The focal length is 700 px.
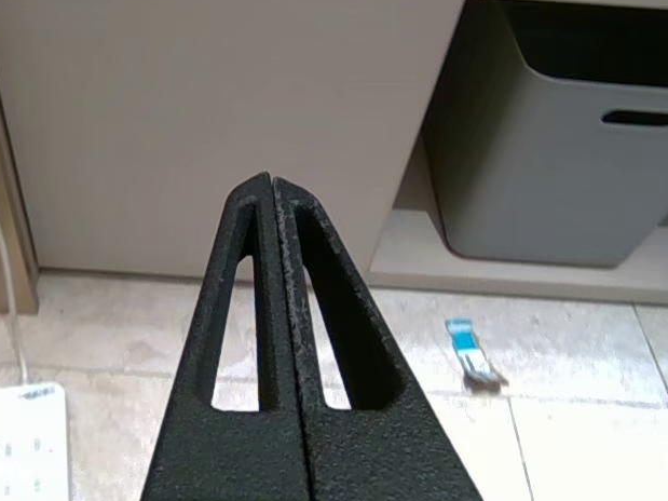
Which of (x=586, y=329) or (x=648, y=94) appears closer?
(x=648, y=94)

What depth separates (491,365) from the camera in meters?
0.906

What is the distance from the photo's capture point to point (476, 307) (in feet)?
3.147

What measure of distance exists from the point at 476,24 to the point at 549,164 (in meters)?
0.179

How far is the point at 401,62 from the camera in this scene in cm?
64.7

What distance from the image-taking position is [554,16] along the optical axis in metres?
0.997

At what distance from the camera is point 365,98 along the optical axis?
676mm

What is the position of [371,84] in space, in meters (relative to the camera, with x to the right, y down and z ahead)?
(0.032, -0.153, 0.663)

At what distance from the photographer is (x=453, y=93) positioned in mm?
914

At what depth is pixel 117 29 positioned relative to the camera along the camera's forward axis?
58.9 centimetres

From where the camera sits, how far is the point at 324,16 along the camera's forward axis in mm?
602

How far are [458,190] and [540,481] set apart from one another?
345mm

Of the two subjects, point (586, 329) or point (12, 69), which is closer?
point (12, 69)

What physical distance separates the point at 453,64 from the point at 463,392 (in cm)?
40.0

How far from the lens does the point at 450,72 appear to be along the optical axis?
0.928m

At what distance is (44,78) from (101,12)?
94mm

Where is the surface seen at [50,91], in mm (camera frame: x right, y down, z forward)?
(-268, -151, 630)

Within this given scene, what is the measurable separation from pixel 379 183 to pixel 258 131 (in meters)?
0.148

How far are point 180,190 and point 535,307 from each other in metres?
0.498

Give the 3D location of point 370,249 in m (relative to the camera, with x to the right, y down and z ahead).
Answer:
(0.039, -0.001, 0.853)
